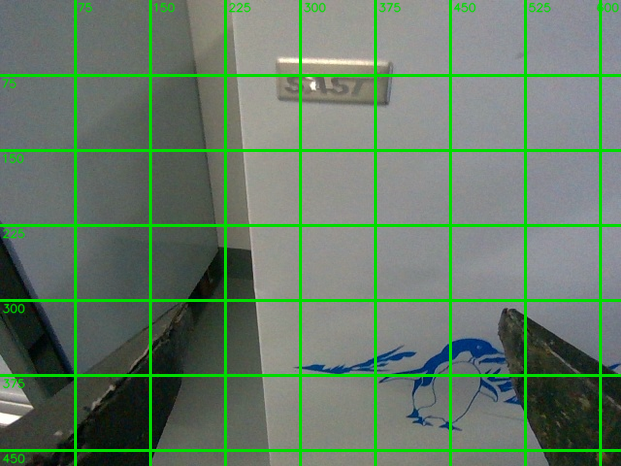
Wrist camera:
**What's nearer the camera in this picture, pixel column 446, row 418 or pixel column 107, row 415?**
Pixel column 107, row 415

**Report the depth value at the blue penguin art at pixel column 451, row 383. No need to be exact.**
Around 37 cm

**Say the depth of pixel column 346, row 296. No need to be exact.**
Around 34 cm

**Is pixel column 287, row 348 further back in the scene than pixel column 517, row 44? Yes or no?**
Yes

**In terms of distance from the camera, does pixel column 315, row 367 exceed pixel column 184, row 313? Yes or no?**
Yes

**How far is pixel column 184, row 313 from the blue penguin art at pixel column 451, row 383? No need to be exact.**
Around 34 cm

